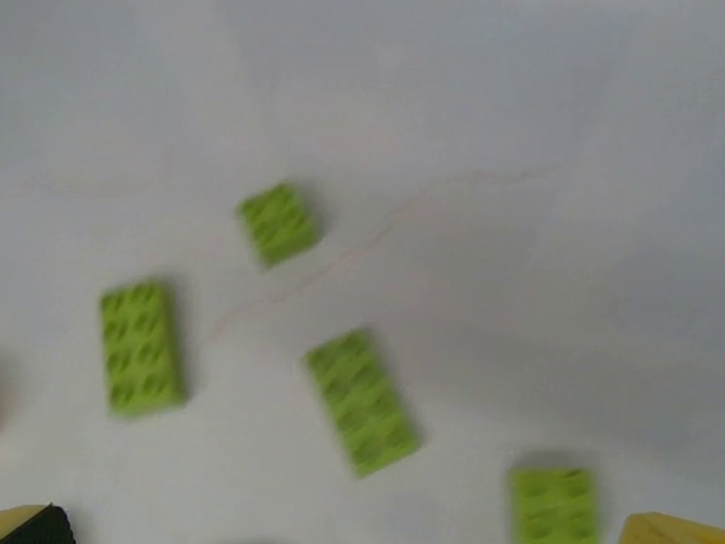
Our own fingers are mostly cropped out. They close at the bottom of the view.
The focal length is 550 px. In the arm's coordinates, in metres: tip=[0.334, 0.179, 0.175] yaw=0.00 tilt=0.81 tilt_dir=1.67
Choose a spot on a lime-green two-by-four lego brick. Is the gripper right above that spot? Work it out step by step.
Lime-green two-by-four lego brick: pixel (143, 368)
Going straight down, the gripper lands at: (378, 530)
Error right in the image ≈ -0.111 m
Error up in the image ≈ 0.072 m
Image right, in the arm's axes = (cos(yaw), sin(yaw)) = (cos(0.00), sin(0.00)) = (1.000, 0.000)
Image up, in the arm's axes = (-sin(yaw), cos(yaw)) = (0.000, 1.000)
Move = error right × image right + error up × image up = -0.111 × (1.000, 0.000) + 0.072 × (0.000, 1.000) = (-0.111, 0.072) m
Goal = tip + move = (0.334, 0.179) + (-0.111, 0.072) = (0.223, 0.251) m
Distance to move = √((-0.111)² + 0.072²) = 0.132 m
Lined up (within 0.02 m)? 0.132 ≥ 0.02, so no
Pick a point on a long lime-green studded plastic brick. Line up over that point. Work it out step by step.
Long lime-green studded plastic brick: pixel (370, 419)
Going straight down, the gripper lands at: (378, 530)
Error right in the image ≈ -0.002 m
Error up in the image ≈ 0.048 m
Image right, in the arm's axes = (cos(yaw), sin(yaw)) = (cos(0.00), sin(0.00)) = (1.000, 0.000)
Image up, in the arm's axes = (-sin(yaw), cos(yaw)) = (0.000, 1.000)
Move = error right × image right + error up × image up = -0.002 × (1.000, 0.000) + 0.048 × (0.000, 1.000) = (-0.002, 0.048) m
Goal = tip + move = (0.334, 0.179) + (-0.002, 0.048) = (0.332, 0.227) m
Distance to move = √((-0.002)² + 0.048²) = 0.048 m
Lined up before moving (within 0.02 m)? 0.048 ≥ 0.02, so no
